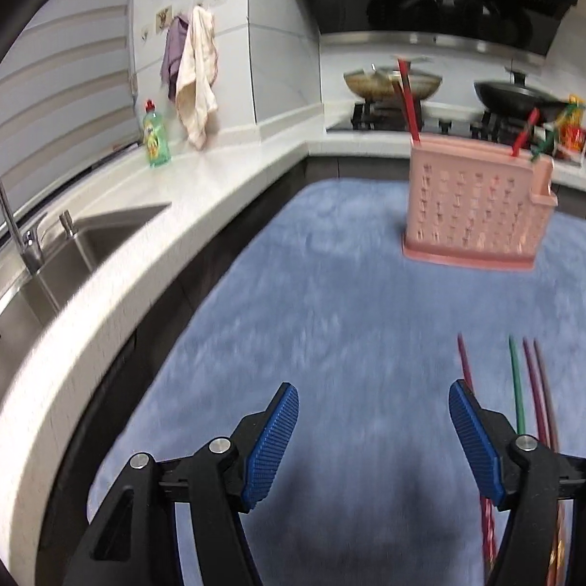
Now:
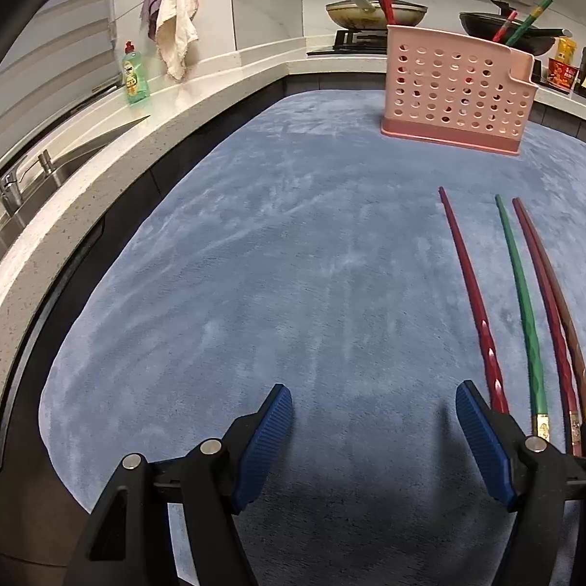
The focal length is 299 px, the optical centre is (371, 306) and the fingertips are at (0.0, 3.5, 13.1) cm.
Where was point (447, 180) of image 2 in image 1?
[465, 320]
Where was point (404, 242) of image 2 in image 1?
[424, 405]
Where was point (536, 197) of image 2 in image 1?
[547, 326]
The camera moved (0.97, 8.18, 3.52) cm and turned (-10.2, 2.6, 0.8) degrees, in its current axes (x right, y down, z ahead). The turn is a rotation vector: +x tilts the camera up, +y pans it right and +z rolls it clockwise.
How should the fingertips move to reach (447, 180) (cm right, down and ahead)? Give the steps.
Match in image 1: (465, 320)
Lens distortion: too large to triangulate
Estimated depth ~ 26.2 cm
Right of the camera ~ 7.3 cm
Down from the camera ~ -12.2 cm
From the fingertips = (right, down, depth) - fingertips = (7.3, -12.2, 26.2) - (0.0, 3.5, 13.1) = (7.3, -15.7, 13.1) cm
Between the fingers? no
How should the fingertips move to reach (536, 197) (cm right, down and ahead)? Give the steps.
Match in image 1: (547, 326)
Lens distortion: too large to triangulate
Estimated depth ~ 26.3 cm
Right of the camera ~ 17.3 cm
Down from the camera ~ -11.5 cm
From the fingertips = (right, down, depth) - fingertips = (17.3, -11.5, 26.3) - (0.0, 3.5, 13.1) = (17.3, -15.0, 13.2) cm
Between the fingers? no
